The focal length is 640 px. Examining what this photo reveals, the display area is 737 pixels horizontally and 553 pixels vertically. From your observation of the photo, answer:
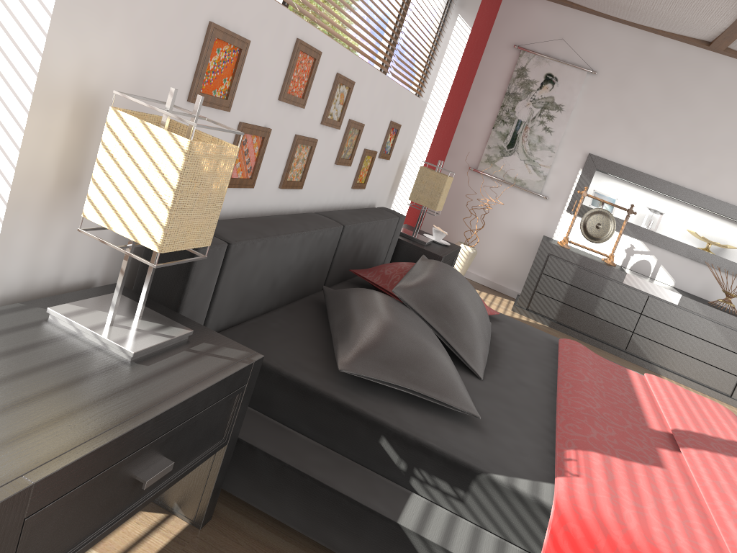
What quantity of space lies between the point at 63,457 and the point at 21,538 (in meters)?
0.11

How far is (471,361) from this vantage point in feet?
7.22

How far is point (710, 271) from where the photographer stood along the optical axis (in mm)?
5105

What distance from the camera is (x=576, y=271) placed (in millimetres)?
4866

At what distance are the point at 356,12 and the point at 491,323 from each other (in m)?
1.61

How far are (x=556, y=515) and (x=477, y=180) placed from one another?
4335 mm

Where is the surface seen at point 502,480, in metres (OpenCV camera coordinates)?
(0.32, 0.49, 1.53)

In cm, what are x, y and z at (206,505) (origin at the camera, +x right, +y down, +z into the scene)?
(-37, 52, 146)

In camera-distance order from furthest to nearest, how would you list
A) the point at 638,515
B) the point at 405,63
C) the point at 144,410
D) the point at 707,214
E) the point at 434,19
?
the point at 707,214 > the point at 434,19 > the point at 405,63 > the point at 638,515 > the point at 144,410

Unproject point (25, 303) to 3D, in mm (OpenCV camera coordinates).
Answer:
(-669, 53, 1246)

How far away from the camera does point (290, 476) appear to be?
1.49 meters

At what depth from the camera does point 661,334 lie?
4.74m

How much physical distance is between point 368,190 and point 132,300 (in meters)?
2.07

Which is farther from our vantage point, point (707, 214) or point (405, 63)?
point (707, 214)

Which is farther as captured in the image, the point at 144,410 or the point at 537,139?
the point at 537,139

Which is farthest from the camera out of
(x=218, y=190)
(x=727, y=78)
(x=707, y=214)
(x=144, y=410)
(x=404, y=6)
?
(x=707, y=214)

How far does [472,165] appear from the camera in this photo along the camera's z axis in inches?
218

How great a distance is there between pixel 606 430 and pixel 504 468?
603 mm

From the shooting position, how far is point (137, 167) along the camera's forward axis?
1.13m

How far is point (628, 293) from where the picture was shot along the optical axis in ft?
15.7

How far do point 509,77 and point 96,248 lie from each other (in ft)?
15.0

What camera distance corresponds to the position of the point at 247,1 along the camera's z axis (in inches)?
64.3

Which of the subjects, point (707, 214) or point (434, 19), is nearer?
point (434, 19)
